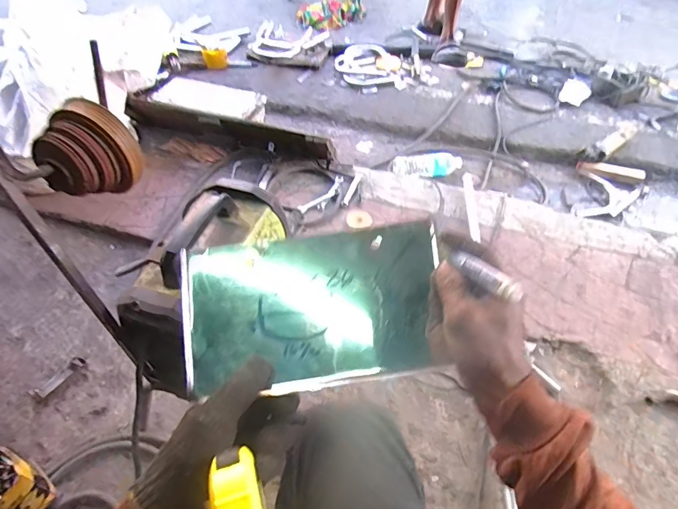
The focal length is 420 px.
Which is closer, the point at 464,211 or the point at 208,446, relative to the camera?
the point at 208,446

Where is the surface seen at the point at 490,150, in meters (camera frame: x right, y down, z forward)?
(0.605, -0.415, 1.676)

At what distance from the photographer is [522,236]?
3.942 feet

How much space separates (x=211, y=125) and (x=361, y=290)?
1.147 metres

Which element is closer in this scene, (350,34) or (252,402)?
(252,402)

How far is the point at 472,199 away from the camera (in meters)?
1.283

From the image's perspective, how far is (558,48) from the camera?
215.5 cm

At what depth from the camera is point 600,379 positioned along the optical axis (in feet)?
3.063

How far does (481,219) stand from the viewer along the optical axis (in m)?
1.225

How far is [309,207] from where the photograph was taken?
1.260 metres

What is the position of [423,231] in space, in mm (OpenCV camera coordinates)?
(81, -22, 403)

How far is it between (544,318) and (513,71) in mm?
1445

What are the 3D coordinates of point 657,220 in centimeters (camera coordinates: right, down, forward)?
(112.5, -12.0, 148.6)

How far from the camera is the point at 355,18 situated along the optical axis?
7.591ft

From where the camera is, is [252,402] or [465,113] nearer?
[252,402]

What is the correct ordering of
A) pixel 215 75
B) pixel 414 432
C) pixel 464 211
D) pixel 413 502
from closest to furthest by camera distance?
1. pixel 413 502
2. pixel 414 432
3. pixel 464 211
4. pixel 215 75

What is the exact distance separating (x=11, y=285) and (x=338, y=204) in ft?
2.870

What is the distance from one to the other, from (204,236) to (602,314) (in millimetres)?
975

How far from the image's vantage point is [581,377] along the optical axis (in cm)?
94.3

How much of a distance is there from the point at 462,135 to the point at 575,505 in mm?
1601

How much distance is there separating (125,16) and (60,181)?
3.736ft

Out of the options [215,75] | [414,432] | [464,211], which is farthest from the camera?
[215,75]

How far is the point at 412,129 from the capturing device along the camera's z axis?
1753 mm
